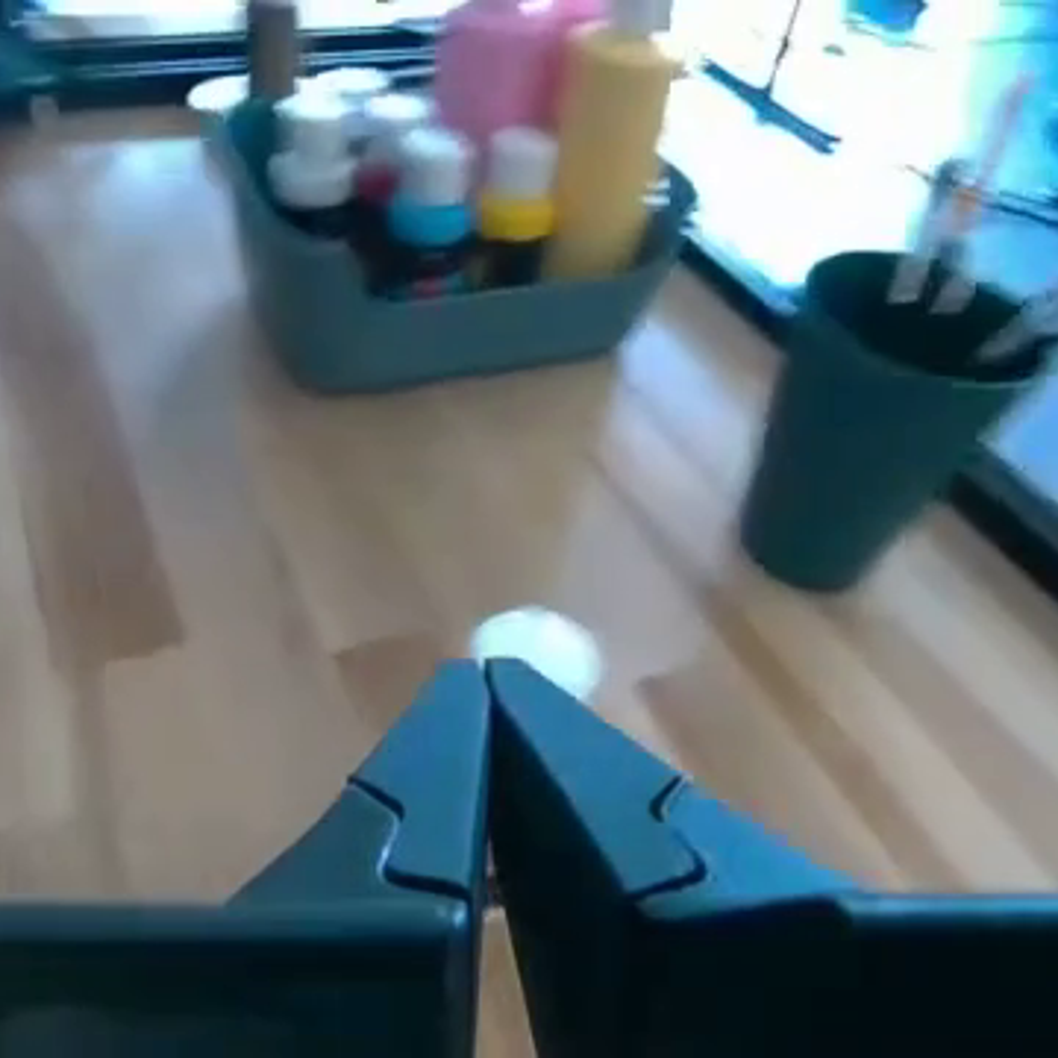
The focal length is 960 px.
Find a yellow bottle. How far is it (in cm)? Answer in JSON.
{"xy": [615, 133], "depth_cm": 38.7}
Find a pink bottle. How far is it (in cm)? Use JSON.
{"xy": [498, 69], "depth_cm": 38.8}
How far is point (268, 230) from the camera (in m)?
0.37
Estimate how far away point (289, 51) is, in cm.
57.7
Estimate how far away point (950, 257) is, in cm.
32.5
